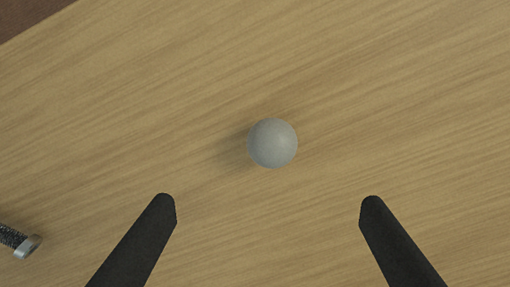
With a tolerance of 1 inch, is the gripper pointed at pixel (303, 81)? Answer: No
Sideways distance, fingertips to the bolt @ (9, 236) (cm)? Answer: Something like 28.5 centimetres to the left.
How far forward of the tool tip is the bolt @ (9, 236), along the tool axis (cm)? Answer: I'd say 10.8 centimetres.
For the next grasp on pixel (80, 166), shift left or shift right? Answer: Left, I think.
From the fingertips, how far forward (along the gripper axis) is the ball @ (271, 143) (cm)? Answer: 7.8 centimetres from the fingertips.
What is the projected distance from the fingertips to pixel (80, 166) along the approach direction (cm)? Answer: 12.3 centimetres ahead.
